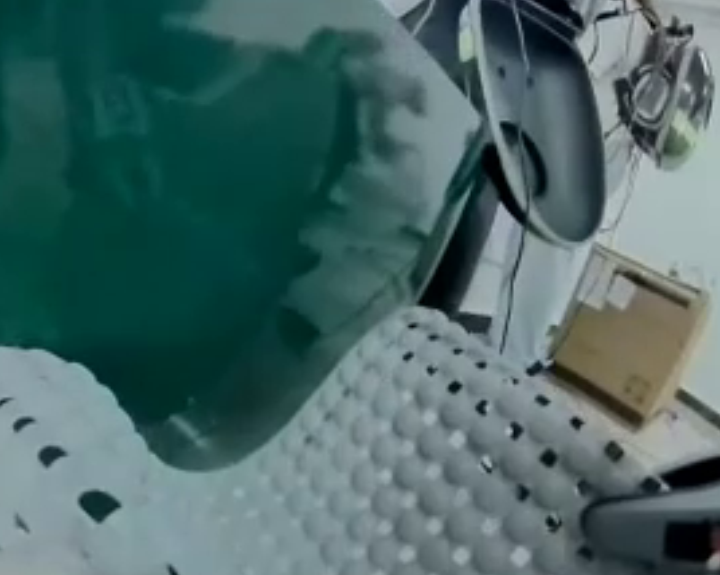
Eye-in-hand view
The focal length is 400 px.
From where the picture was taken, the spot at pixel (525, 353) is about 1540 mm away.
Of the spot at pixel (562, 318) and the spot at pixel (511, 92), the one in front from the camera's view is the spot at pixel (511, 92).
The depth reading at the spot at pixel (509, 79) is 793 mm.
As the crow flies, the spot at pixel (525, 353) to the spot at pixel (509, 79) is 1004 mm.
